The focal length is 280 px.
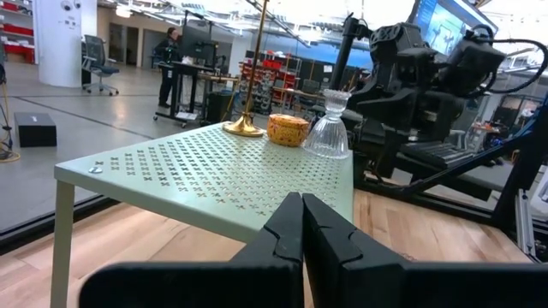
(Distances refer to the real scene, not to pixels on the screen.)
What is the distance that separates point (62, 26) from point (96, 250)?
5.055m

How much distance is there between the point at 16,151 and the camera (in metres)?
2.348

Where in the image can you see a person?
(169, 43)

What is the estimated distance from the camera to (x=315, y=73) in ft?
13.051

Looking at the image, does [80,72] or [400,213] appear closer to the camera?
[400,213]

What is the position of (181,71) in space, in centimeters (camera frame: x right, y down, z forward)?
(-121.8, -110.0, 353.3)

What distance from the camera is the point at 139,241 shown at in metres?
0.406

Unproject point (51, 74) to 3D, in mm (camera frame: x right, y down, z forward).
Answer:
(-3388, -1260, 4137)

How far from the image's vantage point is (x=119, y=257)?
14.52 inches

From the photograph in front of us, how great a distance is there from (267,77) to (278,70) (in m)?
0.191

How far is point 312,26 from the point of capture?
13.204 ft

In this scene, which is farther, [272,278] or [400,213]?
[400,213]

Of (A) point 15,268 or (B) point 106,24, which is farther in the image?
(B) point 106,24

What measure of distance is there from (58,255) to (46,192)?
2.153 m

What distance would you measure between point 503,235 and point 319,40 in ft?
12.711

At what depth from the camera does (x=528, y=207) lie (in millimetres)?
669

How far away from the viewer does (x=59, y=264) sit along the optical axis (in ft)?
0.806

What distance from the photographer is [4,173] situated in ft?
6.574
